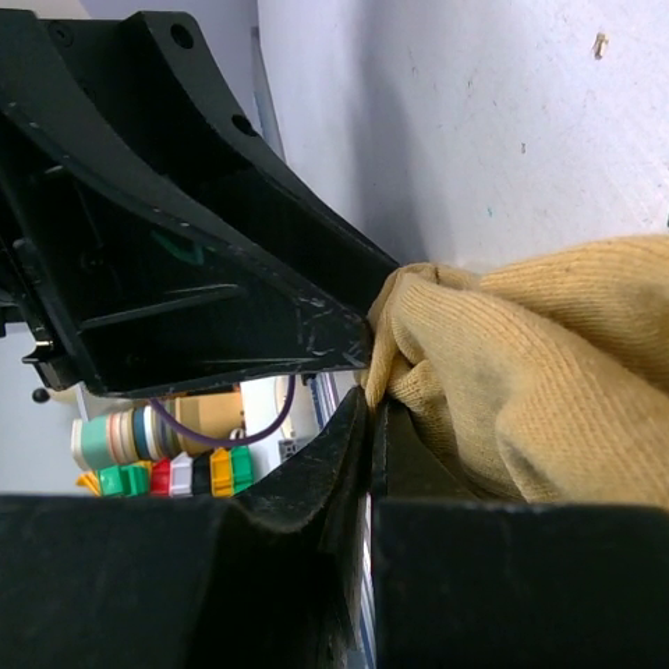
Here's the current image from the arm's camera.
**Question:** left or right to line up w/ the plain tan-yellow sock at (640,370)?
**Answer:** Right.

